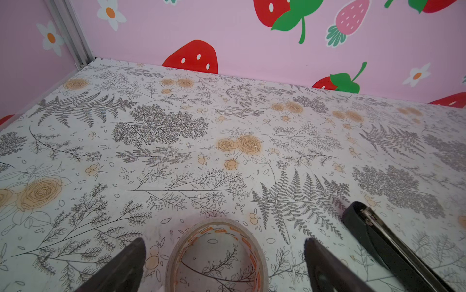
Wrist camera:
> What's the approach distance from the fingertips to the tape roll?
6 cm
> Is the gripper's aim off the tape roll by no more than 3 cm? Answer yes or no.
no
